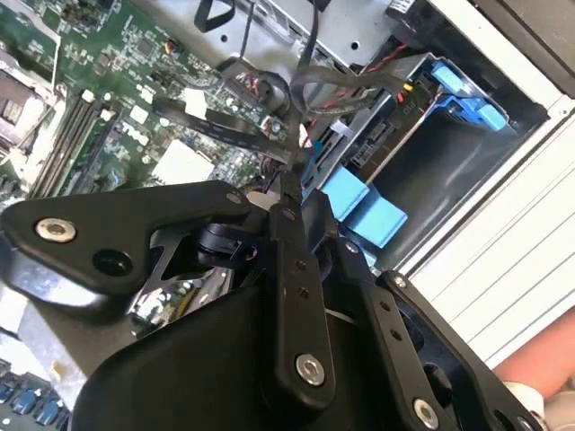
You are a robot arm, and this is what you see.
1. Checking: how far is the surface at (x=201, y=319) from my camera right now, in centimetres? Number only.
7.3
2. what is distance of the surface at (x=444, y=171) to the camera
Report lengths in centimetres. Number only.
24.0
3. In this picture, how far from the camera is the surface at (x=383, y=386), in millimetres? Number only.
70
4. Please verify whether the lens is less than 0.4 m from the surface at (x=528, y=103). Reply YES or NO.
YES
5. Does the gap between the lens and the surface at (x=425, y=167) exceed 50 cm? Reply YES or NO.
NO
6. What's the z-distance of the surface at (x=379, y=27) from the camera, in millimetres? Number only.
224
